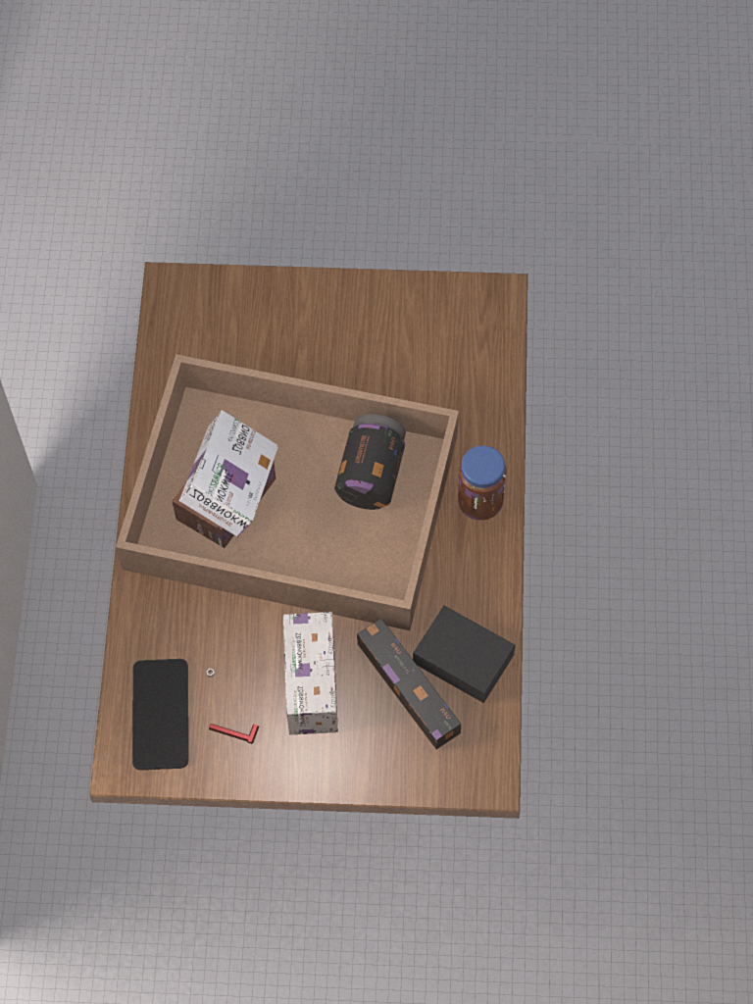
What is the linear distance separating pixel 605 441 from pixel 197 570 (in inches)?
48.13

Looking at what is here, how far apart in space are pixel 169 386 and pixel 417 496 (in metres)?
0.37

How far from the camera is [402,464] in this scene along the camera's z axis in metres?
2.98

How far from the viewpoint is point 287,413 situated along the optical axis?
3.01m

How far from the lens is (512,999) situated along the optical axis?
3.44m

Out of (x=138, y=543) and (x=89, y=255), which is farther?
(x=89, y=255)

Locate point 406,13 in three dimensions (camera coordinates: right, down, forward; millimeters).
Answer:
(60, -975, 4287)

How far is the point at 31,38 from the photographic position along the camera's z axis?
14.008 feet

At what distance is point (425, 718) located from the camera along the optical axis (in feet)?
9.12

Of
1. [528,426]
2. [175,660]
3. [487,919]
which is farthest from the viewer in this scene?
[528,426]

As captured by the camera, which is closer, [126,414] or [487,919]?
[487,919]

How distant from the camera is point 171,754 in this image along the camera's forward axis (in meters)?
2.79

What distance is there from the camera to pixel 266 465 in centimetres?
289.0

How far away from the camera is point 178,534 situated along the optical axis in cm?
293.4

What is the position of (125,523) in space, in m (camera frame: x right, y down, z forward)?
(-0.335, 0.028, 2.863)

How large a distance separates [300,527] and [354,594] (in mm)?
168

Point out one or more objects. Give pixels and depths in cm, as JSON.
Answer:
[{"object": "jar", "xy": [371, 462], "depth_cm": 289.0}]

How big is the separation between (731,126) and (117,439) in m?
1.34
